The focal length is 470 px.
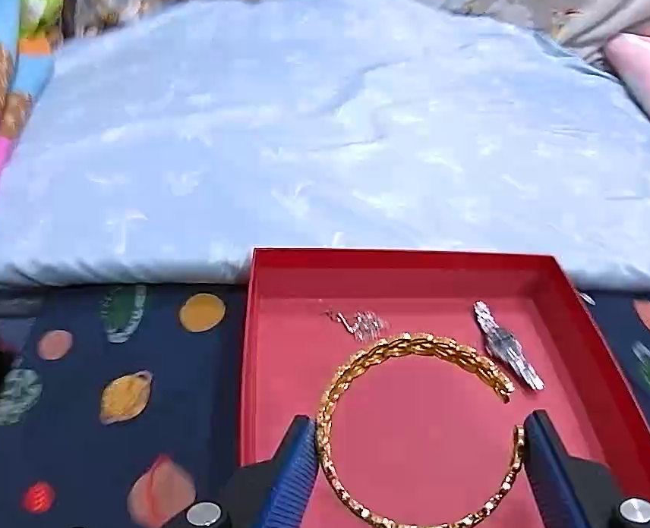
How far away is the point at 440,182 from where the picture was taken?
445 millimetres

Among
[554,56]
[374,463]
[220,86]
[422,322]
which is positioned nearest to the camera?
[374,463]

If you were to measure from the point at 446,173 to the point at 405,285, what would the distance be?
163 mm

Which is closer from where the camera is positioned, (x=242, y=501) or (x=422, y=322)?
(x=242, y=501)

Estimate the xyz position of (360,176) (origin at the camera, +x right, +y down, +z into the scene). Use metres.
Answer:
(0.032, -0.083, 0.439)

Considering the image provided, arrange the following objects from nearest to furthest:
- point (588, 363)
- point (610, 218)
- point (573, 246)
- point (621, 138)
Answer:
point (588, 363) → point (573, 246) → point (610, 218) → point (621, 138)

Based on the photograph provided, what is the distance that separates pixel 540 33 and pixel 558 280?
899 mm

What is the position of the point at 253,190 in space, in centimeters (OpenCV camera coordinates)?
(-6.5, -6.5, 40.8)

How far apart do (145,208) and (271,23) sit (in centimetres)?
60.6

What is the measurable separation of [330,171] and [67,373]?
29.0cm

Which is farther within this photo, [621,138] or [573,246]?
[621,138]

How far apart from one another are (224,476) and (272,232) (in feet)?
0.617

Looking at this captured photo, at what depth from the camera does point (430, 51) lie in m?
0.793

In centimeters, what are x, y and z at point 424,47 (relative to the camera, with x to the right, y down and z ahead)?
(17.0, -41.3, 80.4)

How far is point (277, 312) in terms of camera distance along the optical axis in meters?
0.348

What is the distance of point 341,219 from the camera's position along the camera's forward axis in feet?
1.265

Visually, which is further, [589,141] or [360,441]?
[589,141]

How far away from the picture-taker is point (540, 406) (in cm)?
29.2

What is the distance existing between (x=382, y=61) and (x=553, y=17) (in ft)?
1.769

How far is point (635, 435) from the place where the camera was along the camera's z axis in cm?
23.2

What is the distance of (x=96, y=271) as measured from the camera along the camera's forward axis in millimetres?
336

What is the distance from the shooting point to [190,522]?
7.6 cm

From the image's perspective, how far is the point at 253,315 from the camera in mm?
310
